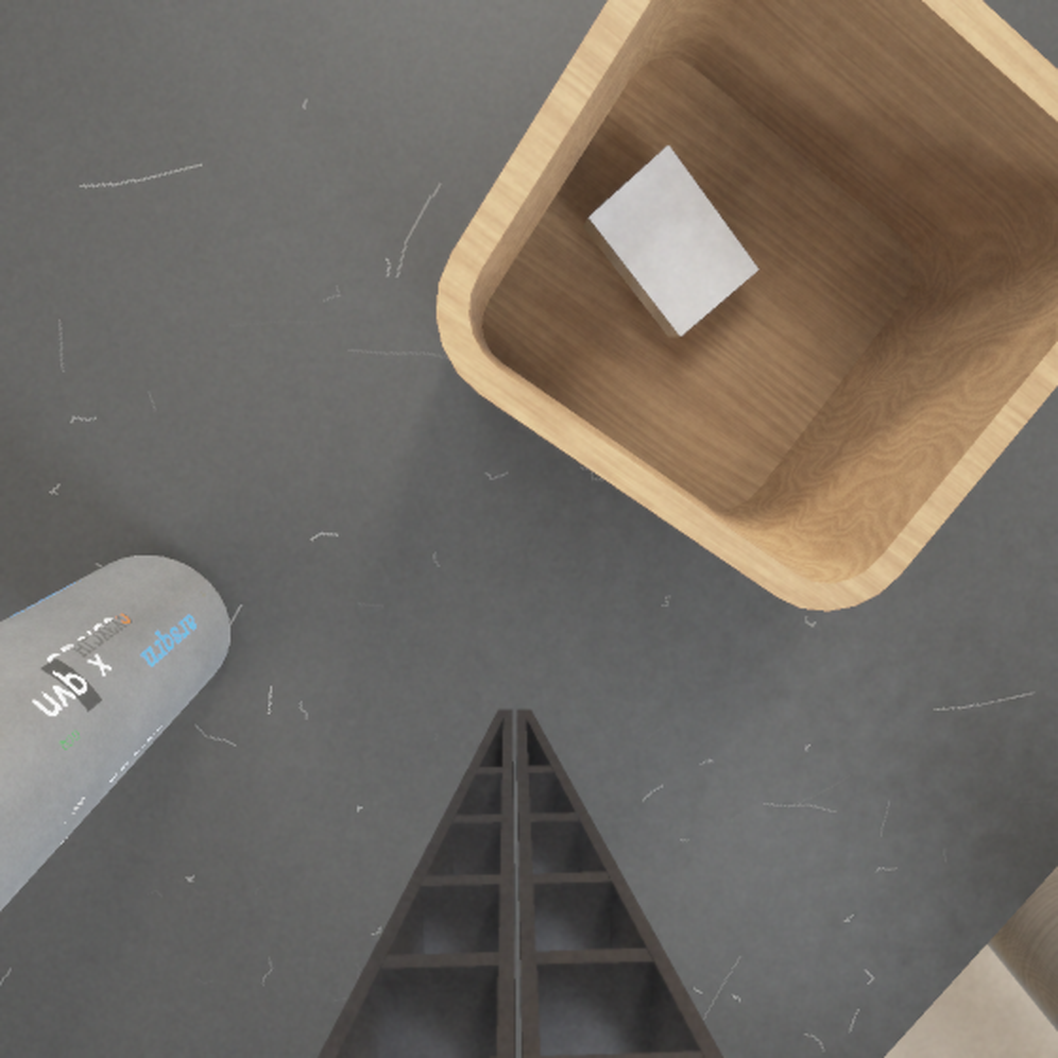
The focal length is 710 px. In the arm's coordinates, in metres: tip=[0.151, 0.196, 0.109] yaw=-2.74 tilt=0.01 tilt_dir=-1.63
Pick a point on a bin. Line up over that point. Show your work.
Bin: pixel (851, 297)
Spot straight below the gripper: (511, 563)
Offset right in the picture: about 0.112 m
Offset up in the picture: about 0.090 m
Picture right, in the arm's axes = (cos(yaw), sin(yaw)) = (cos(-2.74), sin(-2.74)) = (-0.920, -0.391)
Picture up, in the arm's axes = (-sin(yaw), cos(yaw)) = (0.391, -0.920)
Move = offset right * picture right + offset up * picture up = 0.112 * (-0.920, -0.391) + 0.090 * (0.391, -0.920) = (-0.068, -0.127) m
Goal = tip + move = (0.151, 0.196) + (-0.068, -0.127) = (0.083, 0.069) m
Length of the move = sqrt((-0.068)^2 + (-0.127)^2) = 0.144 m
Lined up to begin with (within 0.02 m)? 0.144 >= 0.02, so no
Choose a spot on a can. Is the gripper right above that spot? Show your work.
Can: pixel (95, 694)
Spot straight below the gripper: (511, 563)
Offset right in the picture: about -0.103 m
Offset up in the picture: about -0.007 m
Picture right, in the arm's axes = (cos(yaw), sin(yaw)) = (cos(-2.74), sin(-2.74)) = (-0.920, -0.391)
Picture up, in the arm's axes = (-sin(yaw), cos(yaw)) = (0.391, -0.920)
Move = offset right * picture right + offset up * picture up = -0.103 * (-0.920, -0.391) + (-0.007) * (0.391, -0.920) = (0.092, 0.047) m
Goal = tip + move = (0.151, 0.196) + (0.092, 0.047) = (0.243, 0.243) m
Length of the move = sqrt(0.092^2 + 0.047^2) = 0.103 m
Lined up (within 0.02 m)? 0.103 >= 0.02, so no
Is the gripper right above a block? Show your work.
Block: pixel (669, 244)
Spot straight below the gripper: (511, 563)
Offset right in the picture: about 0.049 m
Offset up in the picture: about 0.105 m
Picture right, in the arm's axes = (cos(yaw), sin(yaw)) = (cos(-2.74), sin(-2.74)) = (-0.920, -0.391)
Picture up, in the arm's axes = (-sin(yaw), cos(yaw)) = (0.391, -0.920)
Move = offset right * picture right + offset up * picture up = 0.049 * (-0.920, -0.391) + 0.105 * (0.391, -0.920) = (-0.004, -0.116) m
Goal = tip + move = (0.151, 0.196) + (-0.004, -0.116) = (0.147, 0.080) m
Length of the move = sqrt((-0.004)^2 + (-0.116)^2) = 0.116 m
Lined up (within 0.02 m)? 0.116 >= 0.02, so no
